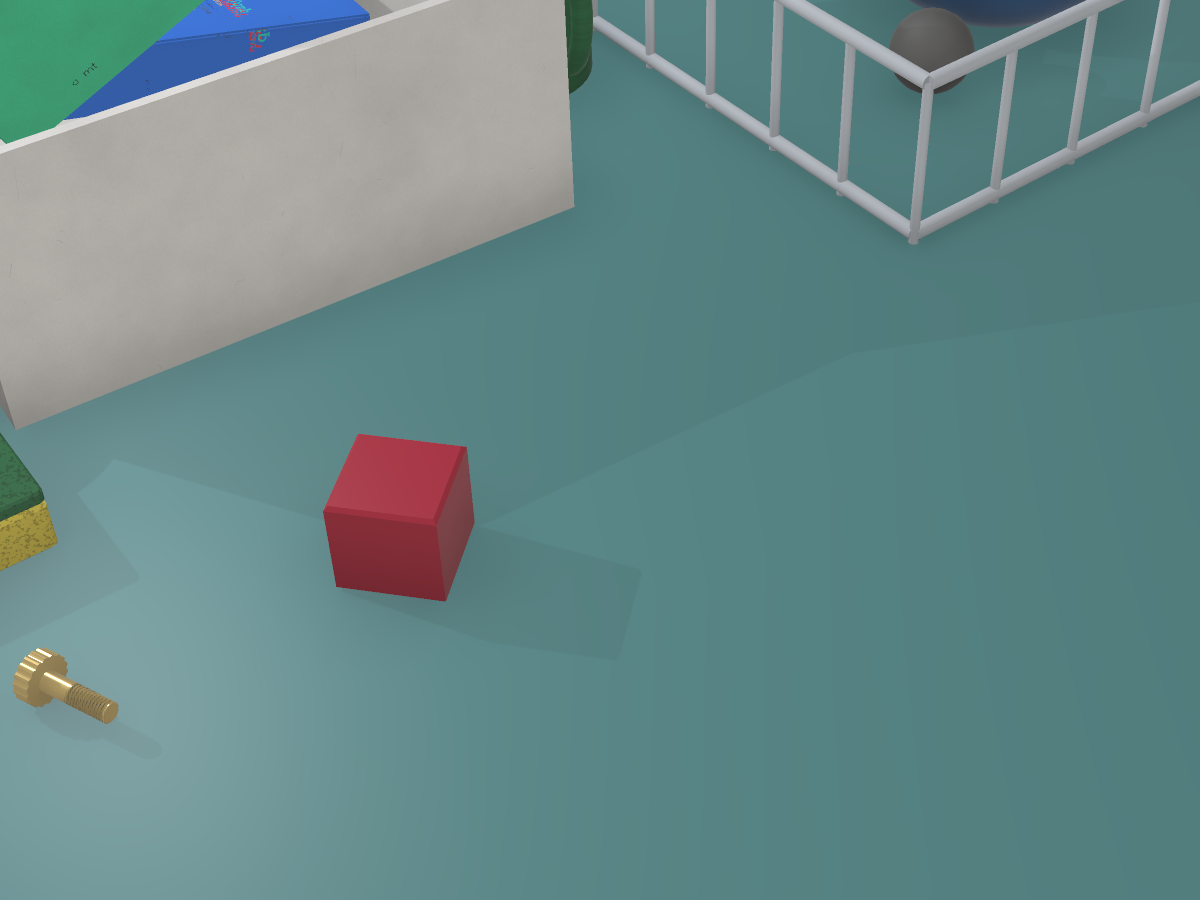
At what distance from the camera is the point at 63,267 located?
2.404ft

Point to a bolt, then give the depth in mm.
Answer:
(53, 682), 648 mm

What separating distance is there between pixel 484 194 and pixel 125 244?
0.528 feet

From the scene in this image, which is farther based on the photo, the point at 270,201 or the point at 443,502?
the point at 270,201

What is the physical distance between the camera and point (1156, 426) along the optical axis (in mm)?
744

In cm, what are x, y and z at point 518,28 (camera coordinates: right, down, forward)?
(-3.3, -17.1, 78.9)

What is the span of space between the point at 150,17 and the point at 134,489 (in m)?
0.192

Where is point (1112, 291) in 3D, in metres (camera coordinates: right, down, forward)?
(0.213, -0.066, 0.807)

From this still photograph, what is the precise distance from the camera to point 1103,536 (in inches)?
27.63

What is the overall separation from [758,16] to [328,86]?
11.93 inches

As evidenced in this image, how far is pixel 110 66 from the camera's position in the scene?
782 mm

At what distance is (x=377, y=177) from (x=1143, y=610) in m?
0.346

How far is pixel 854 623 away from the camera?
0.674m

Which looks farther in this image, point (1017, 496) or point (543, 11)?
point (543, 11)

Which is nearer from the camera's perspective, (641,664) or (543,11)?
(641,664)

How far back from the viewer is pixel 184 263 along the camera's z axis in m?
0.763

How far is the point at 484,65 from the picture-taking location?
2.591 feet

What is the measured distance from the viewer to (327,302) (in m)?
0.815
